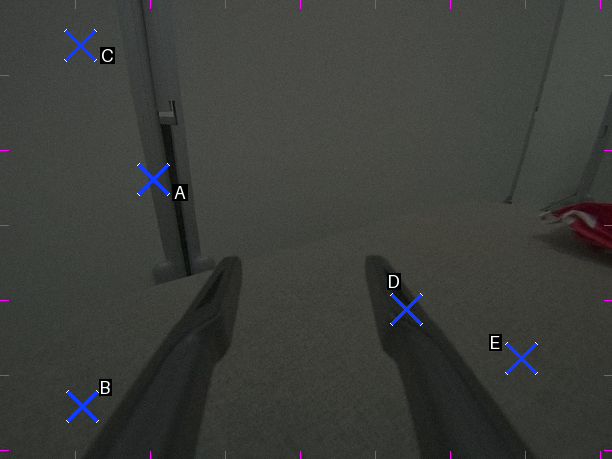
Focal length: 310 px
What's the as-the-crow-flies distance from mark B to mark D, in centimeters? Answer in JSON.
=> {"result_cm": 16.8}
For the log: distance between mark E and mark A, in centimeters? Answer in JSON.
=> {"result_cm": 52.4}
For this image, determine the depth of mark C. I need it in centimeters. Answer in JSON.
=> {"result_cm": 40.5}
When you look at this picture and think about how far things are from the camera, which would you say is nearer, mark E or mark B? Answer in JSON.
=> {"result": "mark B"}
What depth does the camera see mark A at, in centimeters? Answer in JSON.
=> {"result_cm": 50.8}
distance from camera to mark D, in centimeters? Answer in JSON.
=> {"result_cm": 8.0}
